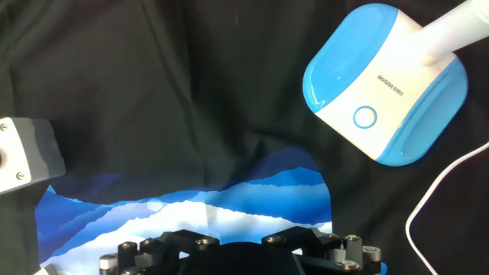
Q: Quick check: width of the button located at (365, 114), in centimetres? Tell me briefly.
A: I'd estimate 2.5 centimeters.
Q: Work out how far the button located at (365, 114) is from the camera's viewpoint. (Unit: centimetres) Tell me briefly.
A: Roughly 39.4 centimeters from the viewpoint.
